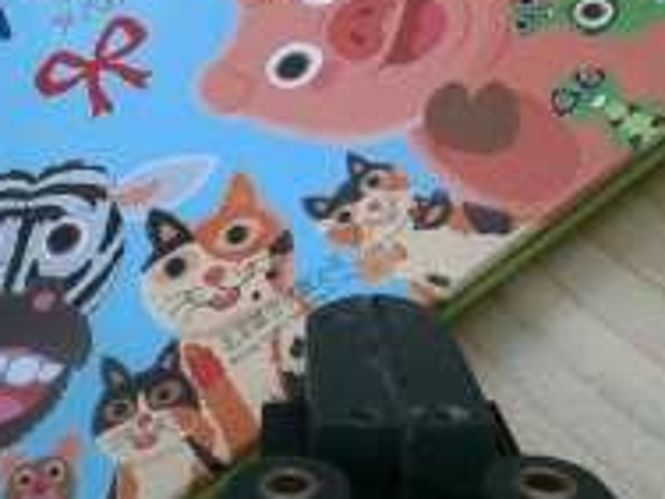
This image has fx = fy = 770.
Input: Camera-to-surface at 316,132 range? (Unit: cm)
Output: 12.6 cm
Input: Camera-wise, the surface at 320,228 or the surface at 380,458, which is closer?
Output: The surface at 380,458
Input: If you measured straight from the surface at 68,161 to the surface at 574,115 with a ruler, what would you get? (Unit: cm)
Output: 8.4 cm
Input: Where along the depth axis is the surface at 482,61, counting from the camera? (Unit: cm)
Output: 12.5 cm
